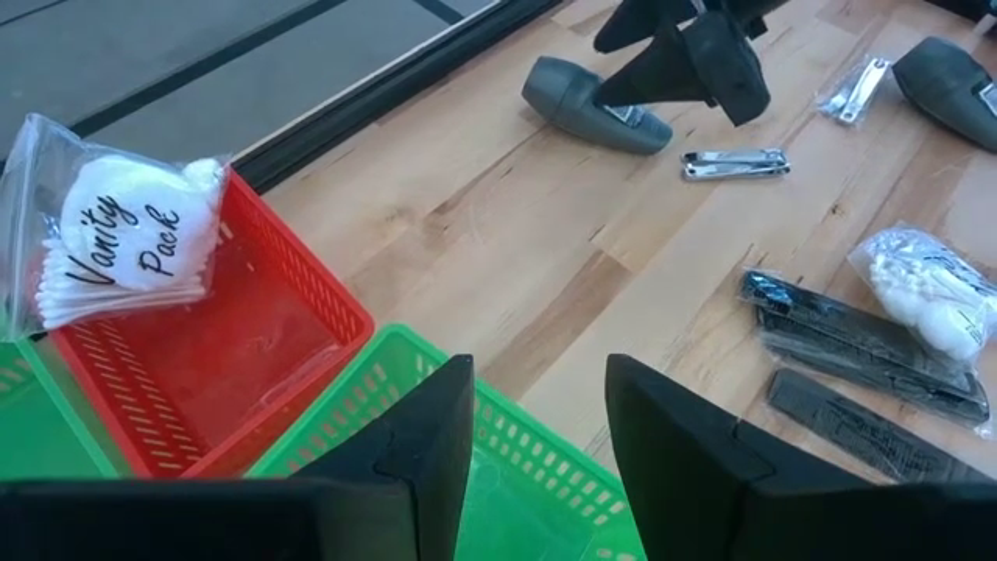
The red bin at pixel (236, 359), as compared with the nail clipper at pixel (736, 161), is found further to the left in the image.
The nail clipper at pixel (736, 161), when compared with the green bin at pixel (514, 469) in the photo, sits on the right.
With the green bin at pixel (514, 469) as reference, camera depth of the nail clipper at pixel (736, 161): farther.
